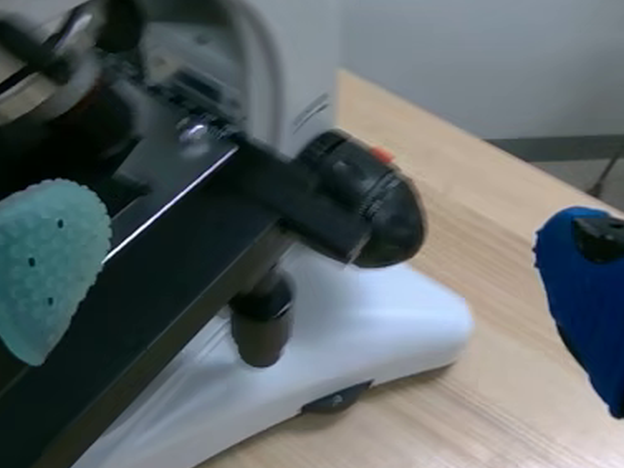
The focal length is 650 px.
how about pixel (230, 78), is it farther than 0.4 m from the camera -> Nope.
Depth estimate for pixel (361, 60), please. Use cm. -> Approx. 125.4 cm.
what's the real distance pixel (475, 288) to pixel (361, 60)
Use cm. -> Approx. 90.3 cm.
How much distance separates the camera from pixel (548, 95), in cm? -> Approx. 143.2 cm.
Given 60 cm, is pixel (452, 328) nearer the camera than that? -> Yep.
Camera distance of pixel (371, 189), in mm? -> Approx. 274 mm.
